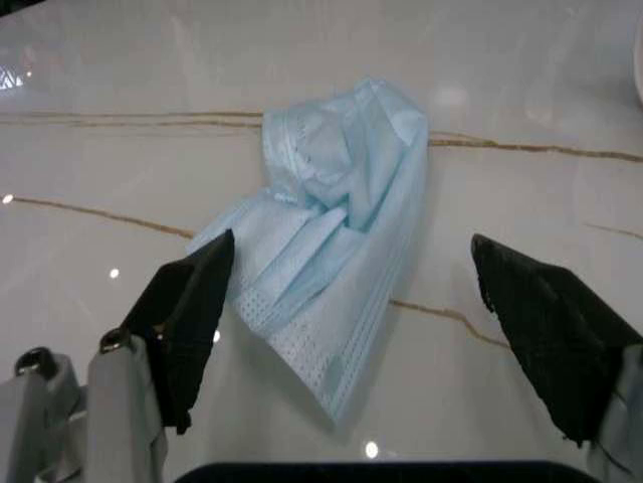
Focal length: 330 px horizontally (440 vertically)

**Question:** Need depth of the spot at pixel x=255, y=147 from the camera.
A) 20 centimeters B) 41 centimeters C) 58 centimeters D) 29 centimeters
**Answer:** A

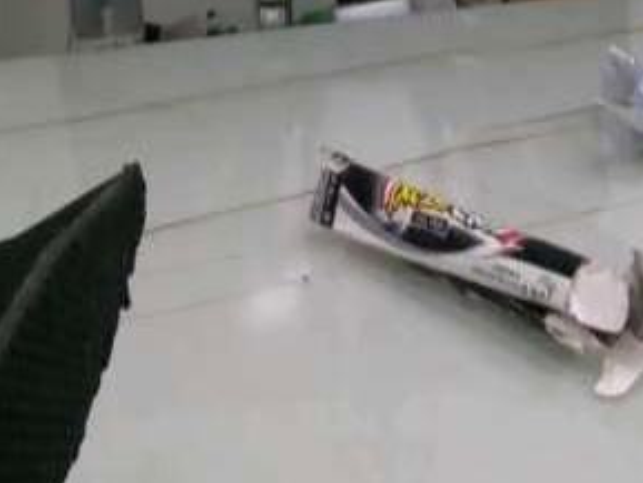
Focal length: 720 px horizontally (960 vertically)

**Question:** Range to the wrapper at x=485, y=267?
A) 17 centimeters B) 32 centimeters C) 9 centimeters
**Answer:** B

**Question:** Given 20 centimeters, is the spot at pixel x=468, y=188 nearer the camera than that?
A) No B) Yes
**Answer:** A

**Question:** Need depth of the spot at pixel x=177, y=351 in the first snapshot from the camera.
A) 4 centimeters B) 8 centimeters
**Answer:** B

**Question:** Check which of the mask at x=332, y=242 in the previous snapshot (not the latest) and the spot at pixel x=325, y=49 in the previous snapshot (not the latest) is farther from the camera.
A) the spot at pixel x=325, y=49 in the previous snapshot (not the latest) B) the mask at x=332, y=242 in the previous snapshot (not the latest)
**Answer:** A

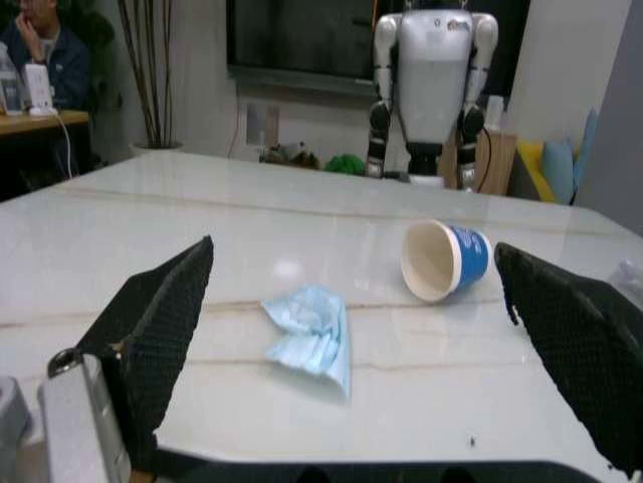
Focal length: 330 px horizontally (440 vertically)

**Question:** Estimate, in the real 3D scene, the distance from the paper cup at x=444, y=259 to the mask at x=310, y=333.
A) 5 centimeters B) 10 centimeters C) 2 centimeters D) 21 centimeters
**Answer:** D

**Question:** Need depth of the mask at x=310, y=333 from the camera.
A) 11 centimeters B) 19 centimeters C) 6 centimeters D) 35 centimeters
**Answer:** D

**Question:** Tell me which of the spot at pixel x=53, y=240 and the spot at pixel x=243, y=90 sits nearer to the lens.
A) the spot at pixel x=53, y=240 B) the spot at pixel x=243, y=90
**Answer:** A

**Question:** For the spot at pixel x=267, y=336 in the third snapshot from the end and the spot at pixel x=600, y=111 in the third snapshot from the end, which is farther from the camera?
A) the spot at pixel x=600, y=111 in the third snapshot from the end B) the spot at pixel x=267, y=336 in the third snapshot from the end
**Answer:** A

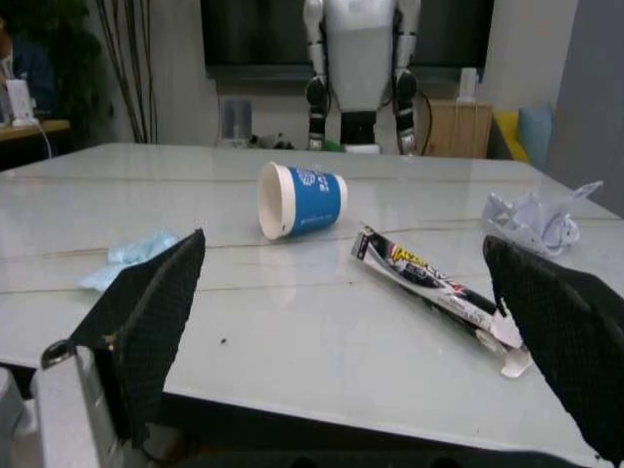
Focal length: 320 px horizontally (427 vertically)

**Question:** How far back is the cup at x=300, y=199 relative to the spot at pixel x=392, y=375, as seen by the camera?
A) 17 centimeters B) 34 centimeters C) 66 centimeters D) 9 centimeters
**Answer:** A

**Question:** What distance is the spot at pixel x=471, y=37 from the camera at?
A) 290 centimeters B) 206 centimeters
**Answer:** B

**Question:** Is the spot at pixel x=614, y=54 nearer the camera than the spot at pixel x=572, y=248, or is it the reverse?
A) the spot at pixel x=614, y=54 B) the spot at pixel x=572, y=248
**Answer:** B

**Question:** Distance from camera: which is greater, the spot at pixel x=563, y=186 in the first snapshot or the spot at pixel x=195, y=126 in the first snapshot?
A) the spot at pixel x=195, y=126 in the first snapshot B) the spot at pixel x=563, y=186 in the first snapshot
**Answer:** A

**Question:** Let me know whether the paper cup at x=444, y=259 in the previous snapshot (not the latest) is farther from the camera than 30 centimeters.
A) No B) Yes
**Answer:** B

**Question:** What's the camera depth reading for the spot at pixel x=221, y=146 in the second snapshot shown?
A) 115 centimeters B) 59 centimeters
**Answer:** B

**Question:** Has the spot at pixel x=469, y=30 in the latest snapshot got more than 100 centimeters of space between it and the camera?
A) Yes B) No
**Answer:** A

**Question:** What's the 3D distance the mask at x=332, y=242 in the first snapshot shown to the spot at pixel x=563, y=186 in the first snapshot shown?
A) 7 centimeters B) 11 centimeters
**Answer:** B

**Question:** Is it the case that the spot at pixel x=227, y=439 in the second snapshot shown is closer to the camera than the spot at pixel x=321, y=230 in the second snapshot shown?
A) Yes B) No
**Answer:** A

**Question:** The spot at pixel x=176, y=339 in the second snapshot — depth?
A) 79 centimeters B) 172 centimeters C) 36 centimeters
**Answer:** C

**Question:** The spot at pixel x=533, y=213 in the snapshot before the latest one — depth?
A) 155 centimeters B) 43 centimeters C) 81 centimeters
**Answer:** C

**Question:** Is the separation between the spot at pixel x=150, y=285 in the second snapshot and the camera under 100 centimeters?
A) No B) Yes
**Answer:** B

